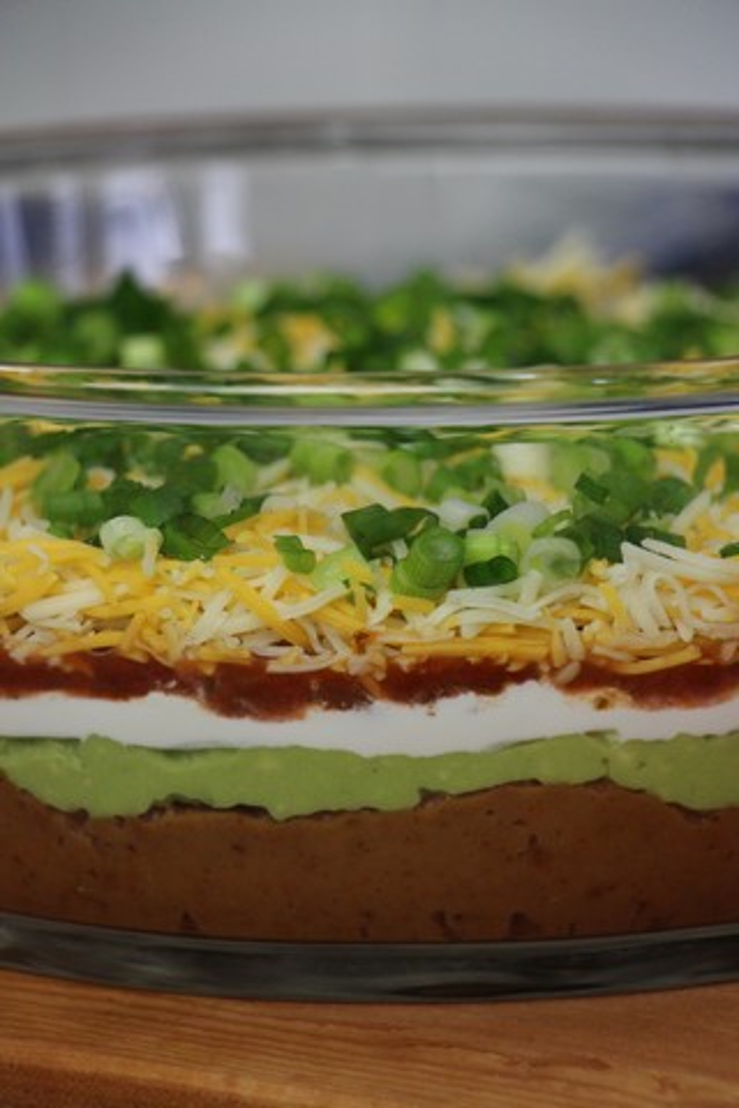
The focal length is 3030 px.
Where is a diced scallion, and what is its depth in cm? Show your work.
Location: (430, 564)
Edge pixels: (402, 592), (456, 536)
Apparent span = √((456 − 402)² + (592 − 536)²) = 78 px
Actual span ≈ 1.2 cm
Depth = focal length × actual span / apparent span = 3030 × 1.2 / 78 = 46.6 cm
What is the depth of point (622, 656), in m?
0.463
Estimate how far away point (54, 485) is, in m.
0.479
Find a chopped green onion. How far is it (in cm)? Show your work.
Location: (382, 525)
Edge pixels: (349, 534), (433, 515)
Apparent span = √((433 − 349)² + (534 − 515)²) = 86 px
Actual span ≈ 1.3 cm
Depth = focal length × actual span / apparent span = 3030 × 1.3 / 86 = 45.8 cm
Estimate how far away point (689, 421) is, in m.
0.467
